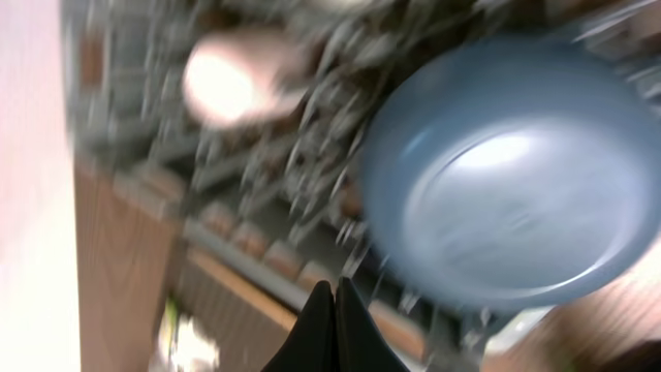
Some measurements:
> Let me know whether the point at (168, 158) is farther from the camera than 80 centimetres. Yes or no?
no
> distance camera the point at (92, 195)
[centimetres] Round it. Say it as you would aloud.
fifty-four centimetres
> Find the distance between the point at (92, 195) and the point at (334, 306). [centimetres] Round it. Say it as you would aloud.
fifty-nine centimetres
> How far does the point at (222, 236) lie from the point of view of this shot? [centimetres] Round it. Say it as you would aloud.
thirty-two centimetres
